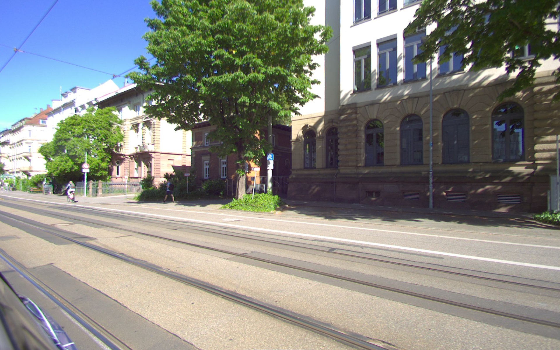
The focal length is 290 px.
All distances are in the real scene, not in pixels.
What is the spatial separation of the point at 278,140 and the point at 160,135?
14.7 meters

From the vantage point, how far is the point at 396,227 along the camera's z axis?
33.9ft

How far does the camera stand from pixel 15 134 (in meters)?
79.9

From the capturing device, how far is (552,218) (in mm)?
10580

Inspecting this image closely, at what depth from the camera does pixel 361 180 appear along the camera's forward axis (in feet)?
60.8

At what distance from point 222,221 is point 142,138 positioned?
1148 inches

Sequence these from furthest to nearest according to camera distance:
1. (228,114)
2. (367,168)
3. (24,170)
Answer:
(24,170)
(228,114)
(367,168)

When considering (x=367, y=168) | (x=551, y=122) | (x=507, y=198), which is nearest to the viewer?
(x=551, y=122)

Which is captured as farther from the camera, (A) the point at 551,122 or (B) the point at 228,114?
(B) the point at 228,114

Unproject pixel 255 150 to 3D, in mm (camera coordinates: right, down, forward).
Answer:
(-1181, -1368, 17209)

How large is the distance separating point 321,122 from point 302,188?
5.04 meters

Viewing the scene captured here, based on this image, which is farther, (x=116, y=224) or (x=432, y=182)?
(x=432, y=182)

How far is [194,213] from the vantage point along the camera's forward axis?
14.9m

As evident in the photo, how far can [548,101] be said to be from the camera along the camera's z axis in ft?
43.4

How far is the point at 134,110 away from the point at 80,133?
8.48 meters

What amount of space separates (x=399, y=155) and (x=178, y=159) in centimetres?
2774

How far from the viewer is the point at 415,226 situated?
10520 mm

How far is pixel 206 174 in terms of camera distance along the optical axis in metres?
29.9

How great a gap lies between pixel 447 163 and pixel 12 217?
20935 millimetres

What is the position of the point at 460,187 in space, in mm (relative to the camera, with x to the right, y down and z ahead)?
(9684, 665, 15291)

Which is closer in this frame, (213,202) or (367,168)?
(367,168)

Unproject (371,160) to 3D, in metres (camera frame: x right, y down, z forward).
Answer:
(6.70, -0.92, 20.33)

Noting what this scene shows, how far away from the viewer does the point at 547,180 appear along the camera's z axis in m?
13.1
